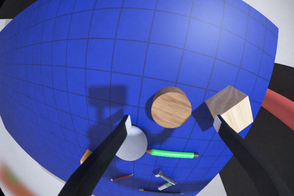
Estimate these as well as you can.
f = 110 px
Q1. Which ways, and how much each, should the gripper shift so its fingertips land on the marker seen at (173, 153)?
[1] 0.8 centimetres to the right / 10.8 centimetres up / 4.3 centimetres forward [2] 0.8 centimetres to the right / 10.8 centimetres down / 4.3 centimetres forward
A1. 2

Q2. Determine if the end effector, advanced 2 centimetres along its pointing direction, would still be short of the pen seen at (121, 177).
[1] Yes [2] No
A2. 1

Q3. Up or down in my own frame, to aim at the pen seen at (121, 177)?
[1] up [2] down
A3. 2

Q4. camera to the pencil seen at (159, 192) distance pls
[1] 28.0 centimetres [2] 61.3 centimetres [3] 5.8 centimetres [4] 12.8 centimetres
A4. 1

